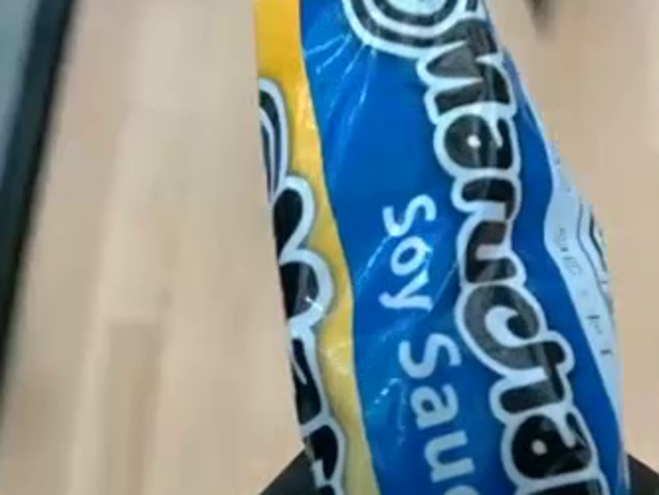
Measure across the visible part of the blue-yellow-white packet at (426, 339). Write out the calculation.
Real size ≈ 3.2 cm
Edge pixels: (292, 357), (610, 316)
Apparent size = √((610 − 292)² + (357 − 316)²) = 321 px
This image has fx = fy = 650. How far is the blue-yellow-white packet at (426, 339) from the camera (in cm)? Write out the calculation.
Distance = focal length × real size ÷ apparent size = 650 × 3.2 ÷ 321 = 6.5 cm
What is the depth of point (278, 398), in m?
0.35
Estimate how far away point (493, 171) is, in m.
0.06
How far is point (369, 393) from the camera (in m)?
0.06
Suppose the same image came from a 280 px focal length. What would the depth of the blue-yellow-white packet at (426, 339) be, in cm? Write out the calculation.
Distance = focal length × real size ÷ apparent size = 280 × 3.2 ÷ 321 = 2.8 cm
